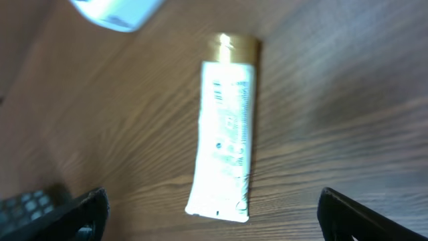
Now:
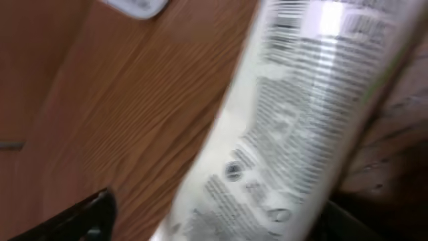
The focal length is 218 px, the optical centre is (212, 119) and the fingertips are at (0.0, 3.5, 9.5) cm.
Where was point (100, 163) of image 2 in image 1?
[104, 120]
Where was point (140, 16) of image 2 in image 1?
[119, 30]
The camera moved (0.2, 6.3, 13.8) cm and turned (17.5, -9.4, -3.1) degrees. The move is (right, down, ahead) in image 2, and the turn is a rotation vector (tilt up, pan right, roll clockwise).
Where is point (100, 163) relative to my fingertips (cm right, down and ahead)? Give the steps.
In image 1: (104, 120)
Lens distortion: small
With the camera's turn undone = (104, 120) rotated by (-17.5, 9.4, 3.1) degrees = (140, 182)
Disparity in x = 140 - 100 = 40 px
Pixels from centre = 140 - 212 = -72 px
Depth = (focal length * move right - pixels from centre * move ahead) / disparity = (218 * 0.2 - (-72) * 13.8) / 40 = (43.6 - (-993.6)) / 40 = 1037.2 / 40 = 25.9 cm
Right of the camera = (x - centre x) * depth / focal length = (100 - 212) * 25.9 / 218 = -13.3 cm
Down from the camera = (y - centre y) * depth / focal length = (163 - 119) * 25.9 / 218 = 5.2 cm
From the fingertips = (right, down, depth) - fingertips = (-13.3, 5.2, 25.9) - (0.0, 3.5, 9.5) = (-13.3, 1.7, 16.4) cm
Between the fingers? no
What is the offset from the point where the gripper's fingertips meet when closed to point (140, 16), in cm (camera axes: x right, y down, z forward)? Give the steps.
In image 1: (119, 30)
Lens distortion: small
With the camera's turn undone = (119, 30) rotated by (-17.5, 9.4, 3.1) degrees = (167, 100)
Disparity in y = 100 - 16 = 84 px
Pixels from centre = 100 - 119 = -19 px
Depth = (focal length * move down - pixels from centre * move ahead) / disparity = (218 * 6.3 - (-19) * 13.8) / 84 = (1373.4 - (-262.2)) / 84 = 1635.6 / 84 = 19.5 cm
Right of the camera ≈ -6.5 cm
Down from the camera ≈ -9.3 cm
From the fingertips = (right, down, depth) - fingertips = (-6.5, -9.3, 19.5) - (0.0, 3.5, 9.5) = (-6.5, -12.8, 10.0) cm
Between the fingers? no
